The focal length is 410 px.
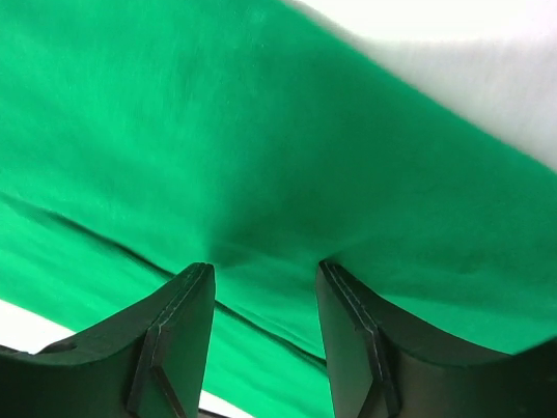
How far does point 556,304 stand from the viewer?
119mm

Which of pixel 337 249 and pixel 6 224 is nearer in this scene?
pixel 337 249

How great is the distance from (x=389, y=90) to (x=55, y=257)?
0.172 metres

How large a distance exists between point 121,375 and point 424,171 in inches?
3.24

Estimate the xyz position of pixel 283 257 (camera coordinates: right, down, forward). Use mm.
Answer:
(2, 17, 143)

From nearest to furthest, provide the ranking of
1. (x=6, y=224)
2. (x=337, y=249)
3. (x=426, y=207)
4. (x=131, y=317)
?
(x=131, y=317) → (x=426, y=207) → (x=337, y=249) → (x=6, y=224)

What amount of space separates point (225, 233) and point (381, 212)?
55mm

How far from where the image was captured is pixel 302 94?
0.100 meters

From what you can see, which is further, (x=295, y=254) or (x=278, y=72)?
(x=295, y=254)

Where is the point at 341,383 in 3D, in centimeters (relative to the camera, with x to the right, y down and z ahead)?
(1.7, 4.7, 11.0)

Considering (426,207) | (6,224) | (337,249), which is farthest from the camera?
(6,224)

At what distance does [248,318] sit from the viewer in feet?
0.575

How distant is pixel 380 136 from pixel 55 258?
6.53 inches

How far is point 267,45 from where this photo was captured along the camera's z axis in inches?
3.70

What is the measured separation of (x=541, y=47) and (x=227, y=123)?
0.074 metres

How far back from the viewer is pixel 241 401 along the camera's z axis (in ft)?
0.773

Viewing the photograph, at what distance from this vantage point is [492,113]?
94mm

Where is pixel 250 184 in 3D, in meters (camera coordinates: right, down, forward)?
(-0.009, -0.008, 0.125)

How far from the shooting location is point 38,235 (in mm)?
183

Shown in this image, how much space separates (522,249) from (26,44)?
151mm

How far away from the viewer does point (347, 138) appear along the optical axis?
0.104 metres

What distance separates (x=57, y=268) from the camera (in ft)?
0.647
